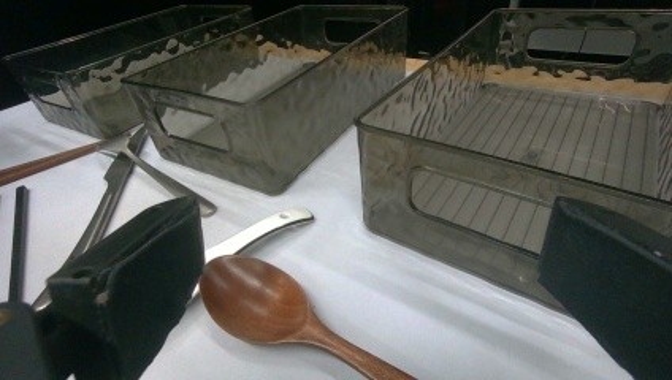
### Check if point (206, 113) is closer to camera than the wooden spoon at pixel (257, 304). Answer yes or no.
no

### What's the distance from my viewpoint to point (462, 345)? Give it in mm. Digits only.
161

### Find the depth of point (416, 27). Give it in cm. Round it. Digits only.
194

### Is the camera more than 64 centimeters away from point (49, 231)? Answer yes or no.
no

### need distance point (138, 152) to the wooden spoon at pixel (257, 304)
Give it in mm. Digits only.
245

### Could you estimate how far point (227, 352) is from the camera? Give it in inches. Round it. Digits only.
7

